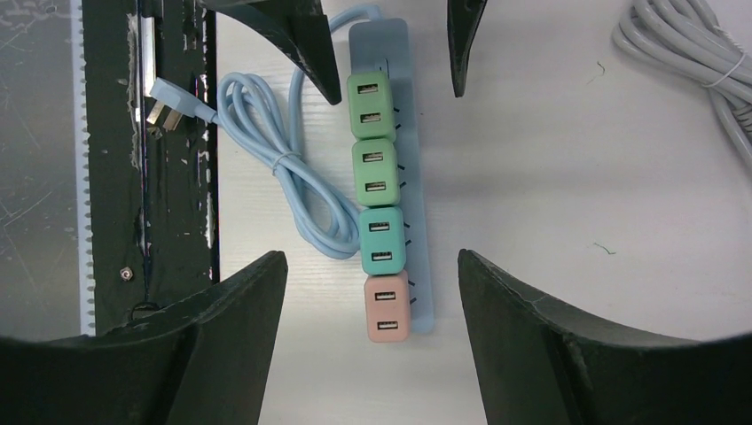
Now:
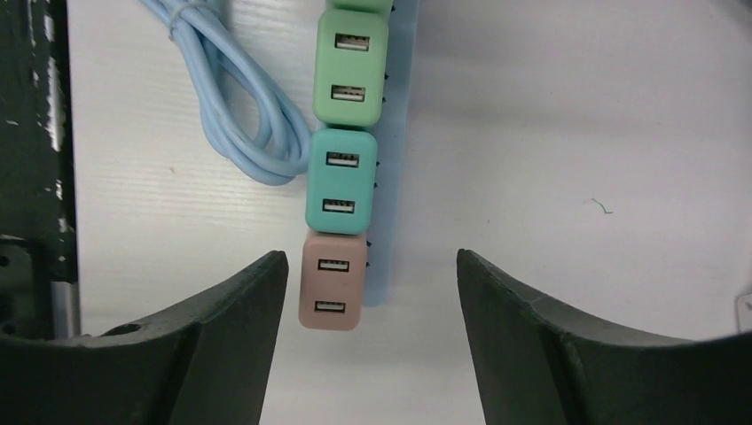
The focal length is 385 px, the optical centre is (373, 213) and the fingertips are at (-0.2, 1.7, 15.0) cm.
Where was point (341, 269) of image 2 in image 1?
[391, 298]
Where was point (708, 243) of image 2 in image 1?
[717, 272]
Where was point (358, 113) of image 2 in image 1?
[384, 197]
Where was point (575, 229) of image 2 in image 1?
[585, 269]
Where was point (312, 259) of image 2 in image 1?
[371, 294]
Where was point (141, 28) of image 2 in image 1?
[256, 170]
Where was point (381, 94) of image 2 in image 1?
[397, 182]
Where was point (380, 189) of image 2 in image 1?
[412, 245]
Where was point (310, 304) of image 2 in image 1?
[374, 324]
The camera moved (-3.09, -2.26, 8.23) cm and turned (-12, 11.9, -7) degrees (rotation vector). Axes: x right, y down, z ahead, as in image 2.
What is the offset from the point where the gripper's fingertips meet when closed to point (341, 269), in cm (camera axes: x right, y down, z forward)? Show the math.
In image 1: (391, 298)
Lens distortion: small
Without the rotation = (391, 298) rotated by (12, -11.9, 7) degrees = (305, 213)
Shift in y = 213 - 269 = -56 px
Pixels from centre = 213 - 213 = 0 px
Depth = (focal length * move down - pixels from centre * move ahead) / shift = (385 * (-2.26) - 0 * 8.23) / (-56) = (-870.1 - 0) / (-56) = -870.1 / (-56) = 15.5 cm
Right of the camera = (x - centre x) * depth / focal length = (341 - 373) * 15.5 / 385 = -1.3 cm
Down from the camera = (y - centre y) * depth / focal length = (269 - 213) * 15.5 / 385 = 2.3 cm
Offset = (right, down, depth) - fingertips = (-1.3, 2.3, 15.5) - (-0.2, 1.7, 15.0) = (-1.1, 0.6, 0.5) cm
Between the fingers? yes
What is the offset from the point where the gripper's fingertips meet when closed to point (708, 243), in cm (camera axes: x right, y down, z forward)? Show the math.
In image 1: (717, 272)
Lens distortion: small
Without the rotation = (717, 272) rotated by (12, -11.9, 7) degrees = (587, 219)
Shift in x = 587 - 708 = -121 px
Pixels from centre = 587 - 373 = 214 px
Depth = (focal length * move right - pixels from centre * move ahead) / shift = (385 * (-3.09) - 214 * 8.23) / (-121) = (-1189.65 - 1761.22) / (-121) = -2950.87 / (-121) = 24.4 cm
Right of the camera ≈ 21.5 cm
Down from the camera ≈ 1.9 cm
Offset = (right, down, depth) - fingertips = (21.5, 1.9, 24.4) - (-0.2, 1.7, 15.0) = (21.7, 0.2, 9.4) cm
Between the fingers? no
